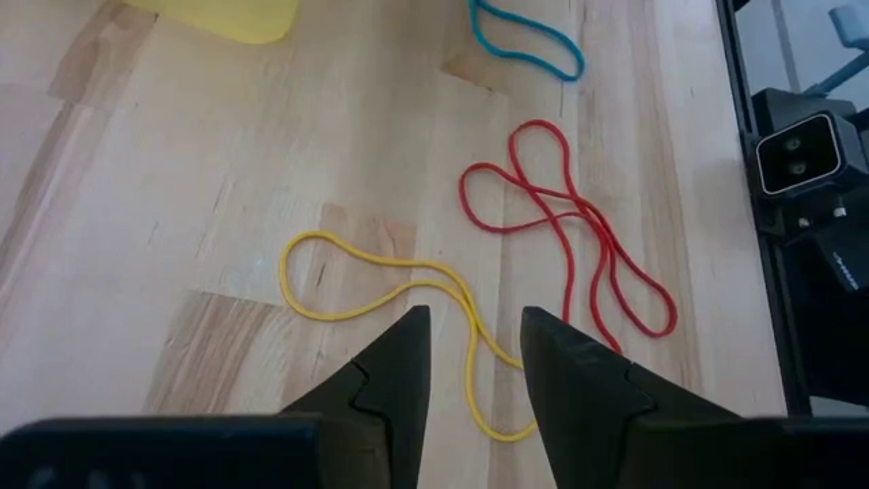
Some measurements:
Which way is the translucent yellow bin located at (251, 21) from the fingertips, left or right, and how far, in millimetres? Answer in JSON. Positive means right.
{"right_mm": -99}
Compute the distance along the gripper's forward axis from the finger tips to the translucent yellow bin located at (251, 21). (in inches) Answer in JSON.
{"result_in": 5}
